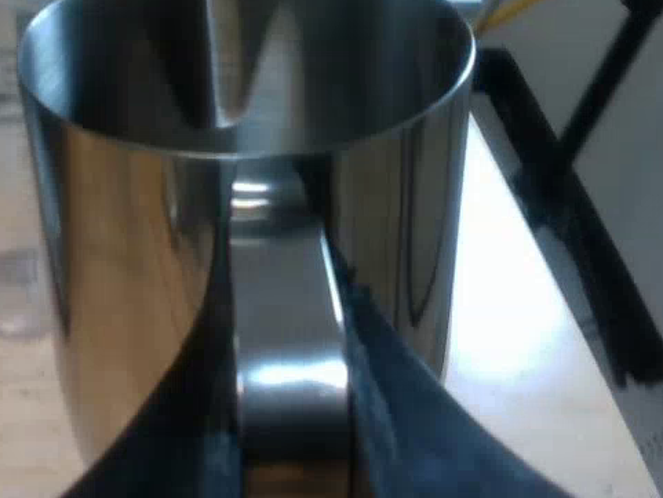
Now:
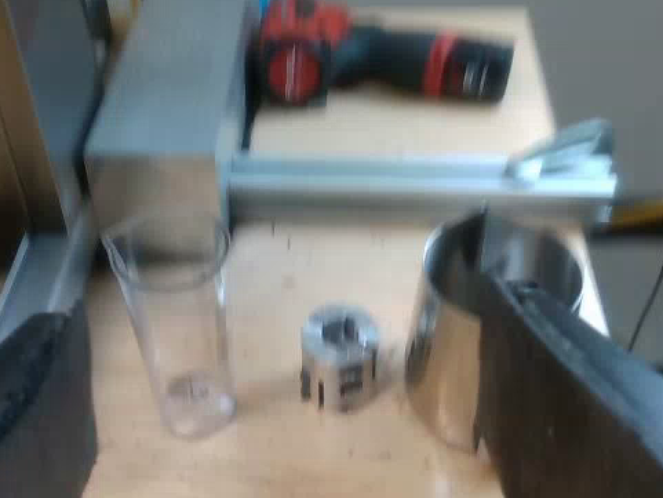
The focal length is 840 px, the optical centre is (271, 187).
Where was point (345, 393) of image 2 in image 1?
hidden
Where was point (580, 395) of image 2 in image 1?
on the gripper
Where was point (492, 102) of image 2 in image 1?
out of view
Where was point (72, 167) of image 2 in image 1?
out of view
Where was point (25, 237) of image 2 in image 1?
out of view
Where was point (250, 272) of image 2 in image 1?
hidden
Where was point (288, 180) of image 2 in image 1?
out of view
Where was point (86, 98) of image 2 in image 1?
out of view
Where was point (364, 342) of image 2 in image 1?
hidden
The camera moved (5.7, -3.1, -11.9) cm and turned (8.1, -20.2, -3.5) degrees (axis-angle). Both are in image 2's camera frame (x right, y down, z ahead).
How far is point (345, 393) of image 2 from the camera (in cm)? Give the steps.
In image 1: hidden, so can't triangulate
Depth ≈ 42.7 cm
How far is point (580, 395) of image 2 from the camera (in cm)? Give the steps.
In image 1: it moves with the camera, so can't triangulate
Depth ≈ 8.7 cm
